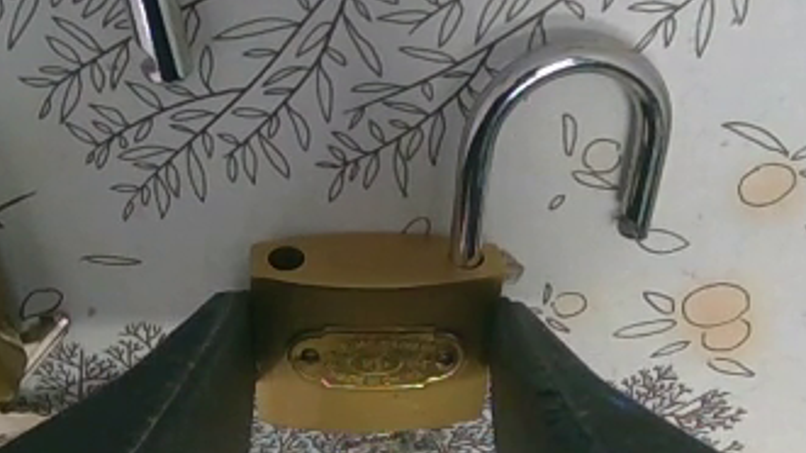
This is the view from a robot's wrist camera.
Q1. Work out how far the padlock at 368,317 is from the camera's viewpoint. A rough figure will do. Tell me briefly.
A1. Around 14 centimeters.

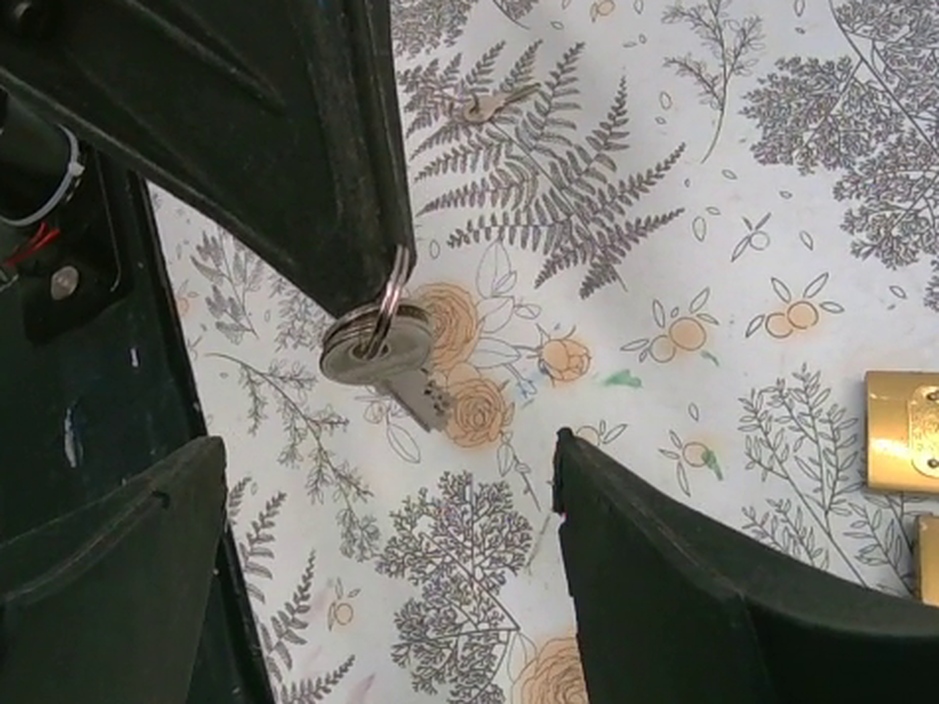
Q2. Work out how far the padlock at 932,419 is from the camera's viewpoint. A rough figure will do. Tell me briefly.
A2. Around 22 centimeters.

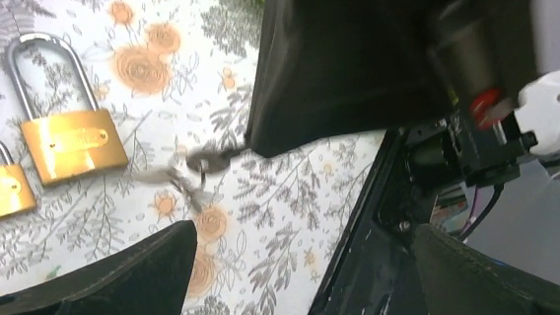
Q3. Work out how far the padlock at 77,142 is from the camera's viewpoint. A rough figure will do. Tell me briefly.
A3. Around 26 centimeters.

